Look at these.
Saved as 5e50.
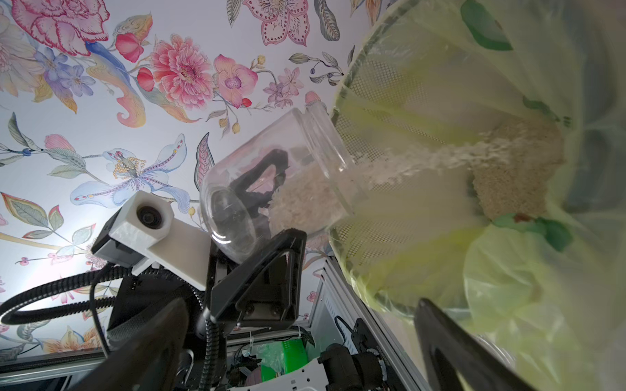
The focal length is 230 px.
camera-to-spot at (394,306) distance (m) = 0.179
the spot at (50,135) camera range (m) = 0.421
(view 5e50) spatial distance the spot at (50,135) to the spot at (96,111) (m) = 0.097
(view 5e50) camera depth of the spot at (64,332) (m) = 0.582
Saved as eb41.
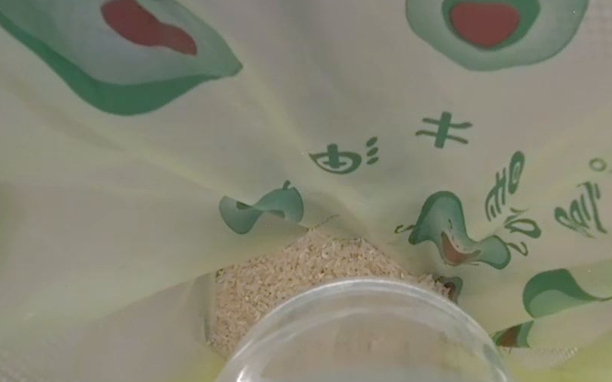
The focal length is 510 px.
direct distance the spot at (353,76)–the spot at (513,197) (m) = 0.061
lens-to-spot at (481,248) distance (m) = 0.179
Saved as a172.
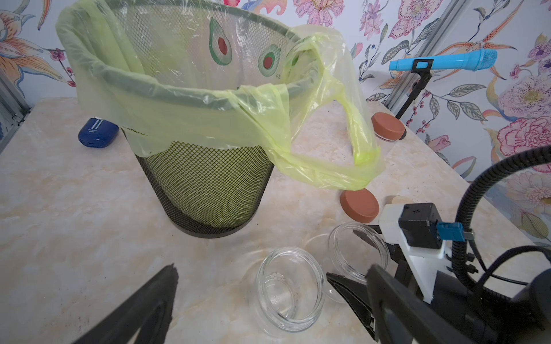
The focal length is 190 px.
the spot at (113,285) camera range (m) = 0.269
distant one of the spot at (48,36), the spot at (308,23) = spot at (308,23)
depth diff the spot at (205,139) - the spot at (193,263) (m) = -0.160
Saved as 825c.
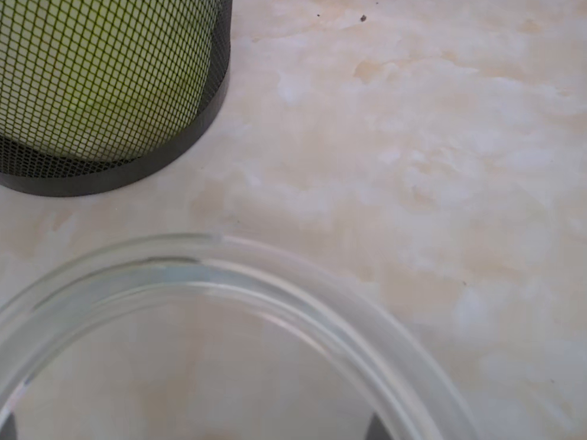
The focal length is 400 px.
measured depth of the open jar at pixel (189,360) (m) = 0.168
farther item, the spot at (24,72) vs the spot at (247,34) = spot at (247,34)
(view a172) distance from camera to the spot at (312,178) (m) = 0.182
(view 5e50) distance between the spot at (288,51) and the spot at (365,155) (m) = 0.366
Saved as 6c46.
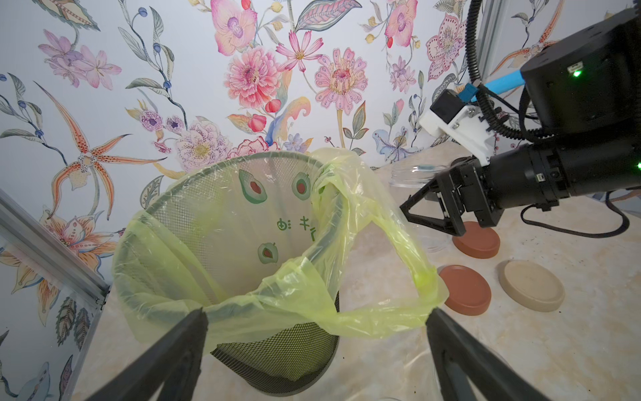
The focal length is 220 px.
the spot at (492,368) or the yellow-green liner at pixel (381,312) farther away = yellow-green liner at pixel (381,312)
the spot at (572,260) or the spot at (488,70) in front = spot at (572,260)
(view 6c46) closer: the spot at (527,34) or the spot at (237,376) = spot at (237,376)
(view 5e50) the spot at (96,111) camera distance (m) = 0.435
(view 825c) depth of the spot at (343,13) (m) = 0.304
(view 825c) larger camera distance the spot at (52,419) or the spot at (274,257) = spot at (274,257)
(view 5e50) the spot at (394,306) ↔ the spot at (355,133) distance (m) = 0.181
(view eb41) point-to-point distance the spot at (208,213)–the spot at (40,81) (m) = 0.089
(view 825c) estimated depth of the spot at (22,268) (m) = 0.177
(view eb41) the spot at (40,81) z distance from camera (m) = 0.117
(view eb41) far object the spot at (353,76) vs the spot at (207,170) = spot at (207,170)
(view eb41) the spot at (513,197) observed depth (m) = 0.148
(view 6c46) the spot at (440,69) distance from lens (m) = 0.681
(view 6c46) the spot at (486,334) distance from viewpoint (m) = 0.353
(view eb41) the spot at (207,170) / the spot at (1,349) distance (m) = 0.074
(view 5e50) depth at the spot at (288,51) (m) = 0.520
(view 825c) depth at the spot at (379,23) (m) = 0.300
